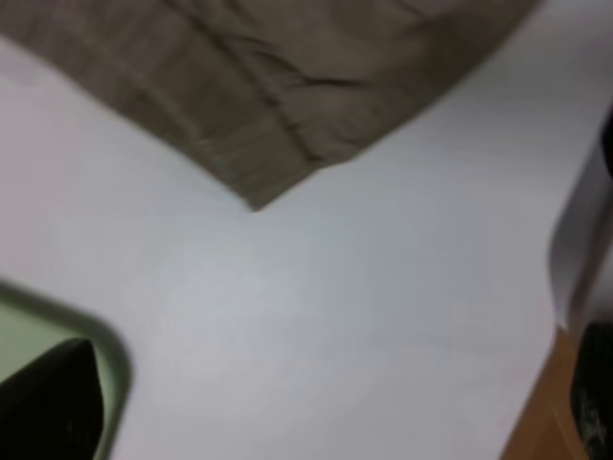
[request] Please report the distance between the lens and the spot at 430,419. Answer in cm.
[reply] 31.1
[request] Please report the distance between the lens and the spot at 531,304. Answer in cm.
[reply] 29.4
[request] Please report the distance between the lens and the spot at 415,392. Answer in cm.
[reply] 31.0
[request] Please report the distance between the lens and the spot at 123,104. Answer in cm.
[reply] 29.7
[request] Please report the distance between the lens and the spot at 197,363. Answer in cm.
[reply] 32.6
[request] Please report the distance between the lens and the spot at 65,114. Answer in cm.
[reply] 31.7
